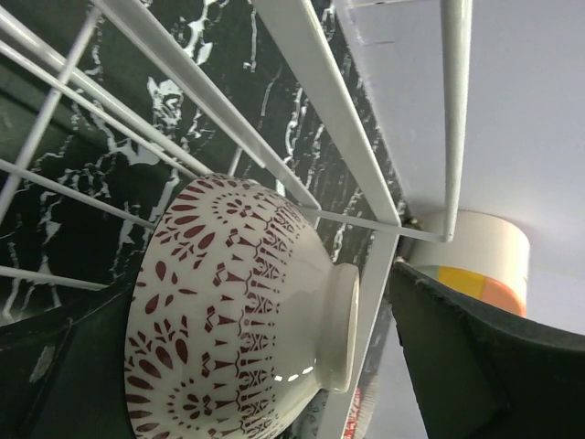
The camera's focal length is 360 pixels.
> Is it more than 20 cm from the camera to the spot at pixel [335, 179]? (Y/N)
Y
